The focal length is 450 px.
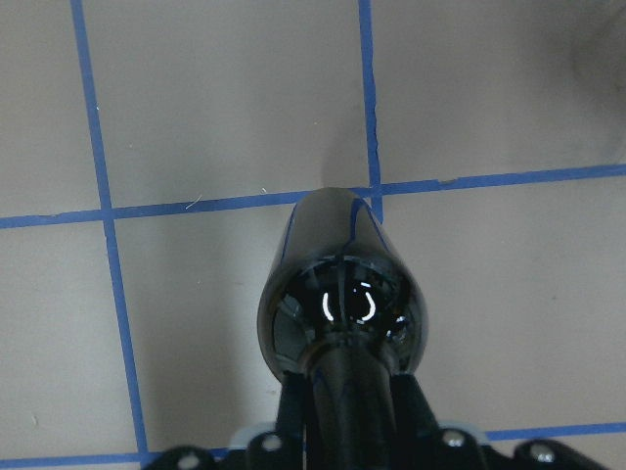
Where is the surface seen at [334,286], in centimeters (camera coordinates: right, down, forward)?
(0.6, 2.1, 17.2)

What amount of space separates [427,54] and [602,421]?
14.69 inches

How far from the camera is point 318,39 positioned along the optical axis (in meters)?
0.381

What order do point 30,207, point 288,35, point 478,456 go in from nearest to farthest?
point 478,456 → point 288,35 → point 30,207

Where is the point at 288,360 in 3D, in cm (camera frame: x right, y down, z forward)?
(-1.2, 5.0, 17.5)

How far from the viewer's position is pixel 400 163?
393 millimetres

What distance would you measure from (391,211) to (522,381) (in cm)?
20.2

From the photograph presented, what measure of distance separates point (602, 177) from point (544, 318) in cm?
13.3

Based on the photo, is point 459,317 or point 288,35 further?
point 459,317

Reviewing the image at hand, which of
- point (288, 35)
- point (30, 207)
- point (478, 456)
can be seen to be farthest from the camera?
point (30, 207)

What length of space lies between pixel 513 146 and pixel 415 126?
86 mm

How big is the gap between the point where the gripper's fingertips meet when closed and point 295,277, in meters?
0.051

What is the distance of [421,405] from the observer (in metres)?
0.134

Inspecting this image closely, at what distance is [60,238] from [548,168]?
0.440 m

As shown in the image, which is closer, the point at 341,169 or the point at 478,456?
the point at 478,456

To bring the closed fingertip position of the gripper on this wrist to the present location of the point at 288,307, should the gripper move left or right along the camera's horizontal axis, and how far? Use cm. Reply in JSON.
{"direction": "left", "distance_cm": 2.3}

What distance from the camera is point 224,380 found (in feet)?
1.405

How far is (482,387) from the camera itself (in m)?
0.421

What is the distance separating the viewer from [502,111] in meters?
0.384

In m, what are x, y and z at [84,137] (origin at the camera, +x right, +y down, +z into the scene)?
(-0.207, -0.084, 0.399)

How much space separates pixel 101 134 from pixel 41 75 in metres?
0.071

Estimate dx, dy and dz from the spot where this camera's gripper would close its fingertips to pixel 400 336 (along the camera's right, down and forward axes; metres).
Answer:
(0.020, -0.021, 0.010)

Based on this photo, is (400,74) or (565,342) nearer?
(400,74)

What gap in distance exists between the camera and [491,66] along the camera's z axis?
379 millimetres

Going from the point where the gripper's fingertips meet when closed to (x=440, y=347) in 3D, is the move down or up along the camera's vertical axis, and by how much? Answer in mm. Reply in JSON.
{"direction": "down", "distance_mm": 46}

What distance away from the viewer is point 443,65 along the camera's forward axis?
1.248ft

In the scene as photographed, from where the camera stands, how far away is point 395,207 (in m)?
0.399
